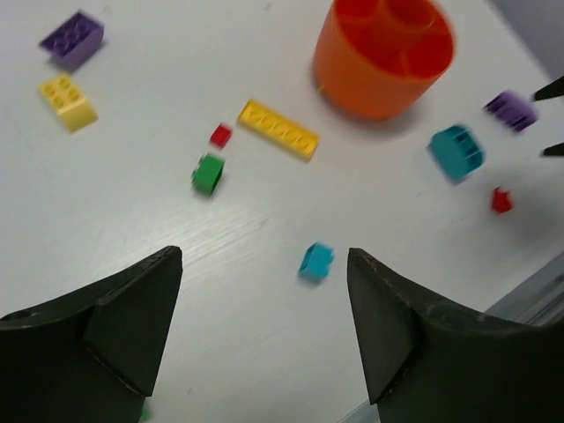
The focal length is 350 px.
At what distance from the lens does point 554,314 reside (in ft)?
1.359

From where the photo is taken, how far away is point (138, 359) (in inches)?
4.11

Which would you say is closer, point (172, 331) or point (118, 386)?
point (118, 386)

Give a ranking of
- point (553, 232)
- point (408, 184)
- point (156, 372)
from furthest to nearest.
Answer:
point (553, 232) → point (408, 184) → point (156, 372)

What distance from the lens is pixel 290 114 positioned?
0.427 metres

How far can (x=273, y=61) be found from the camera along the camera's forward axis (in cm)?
44.6

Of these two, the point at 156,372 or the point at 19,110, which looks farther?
the point at 19,110

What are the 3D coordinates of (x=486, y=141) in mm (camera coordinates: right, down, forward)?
(298, -104, 484)

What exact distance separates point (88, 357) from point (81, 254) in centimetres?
28.8

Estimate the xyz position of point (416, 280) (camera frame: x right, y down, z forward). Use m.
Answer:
(0.161, 0.075, 0.395)

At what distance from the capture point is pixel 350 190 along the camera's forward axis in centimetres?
41.2

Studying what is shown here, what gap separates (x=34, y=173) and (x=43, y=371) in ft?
1.139

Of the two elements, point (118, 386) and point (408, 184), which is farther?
point (408, 184)

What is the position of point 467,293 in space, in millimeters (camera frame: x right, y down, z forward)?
(226, 93, 404)

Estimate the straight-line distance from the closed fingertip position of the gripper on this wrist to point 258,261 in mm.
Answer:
215

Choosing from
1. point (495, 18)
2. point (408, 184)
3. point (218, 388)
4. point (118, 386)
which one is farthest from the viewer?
point (495, 18)

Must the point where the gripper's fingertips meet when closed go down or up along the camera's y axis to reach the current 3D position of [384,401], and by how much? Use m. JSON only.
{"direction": "down", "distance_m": 0.036}

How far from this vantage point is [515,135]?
0.501 meters

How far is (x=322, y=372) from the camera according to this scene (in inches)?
13.46

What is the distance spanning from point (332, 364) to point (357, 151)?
24.9cm

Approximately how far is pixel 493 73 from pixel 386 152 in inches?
10.15

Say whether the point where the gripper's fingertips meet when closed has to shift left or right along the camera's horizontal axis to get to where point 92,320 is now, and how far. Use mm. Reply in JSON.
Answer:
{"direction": "left", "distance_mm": 37}

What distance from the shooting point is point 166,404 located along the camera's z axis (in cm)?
30.5

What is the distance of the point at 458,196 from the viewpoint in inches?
17.50

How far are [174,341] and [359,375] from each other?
18.6 cm

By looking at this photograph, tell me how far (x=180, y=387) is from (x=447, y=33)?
1.546ft

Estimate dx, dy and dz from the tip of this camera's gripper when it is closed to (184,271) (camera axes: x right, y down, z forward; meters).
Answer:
(-0.085, 0.040, 0.193)
